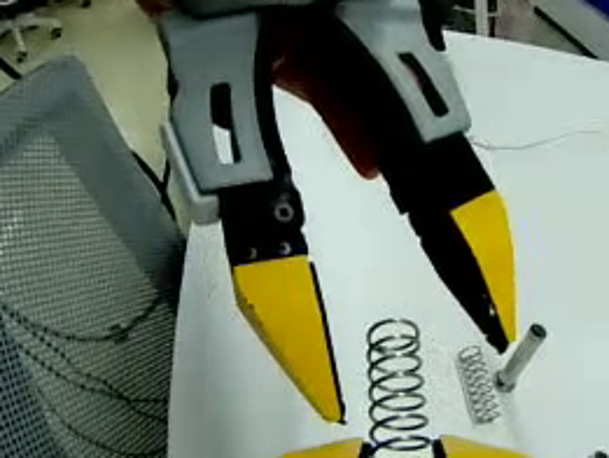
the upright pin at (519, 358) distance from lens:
26.8 cm
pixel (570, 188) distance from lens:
46.5 cm
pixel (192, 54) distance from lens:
14.4 cm
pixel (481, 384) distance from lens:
28.6 cm
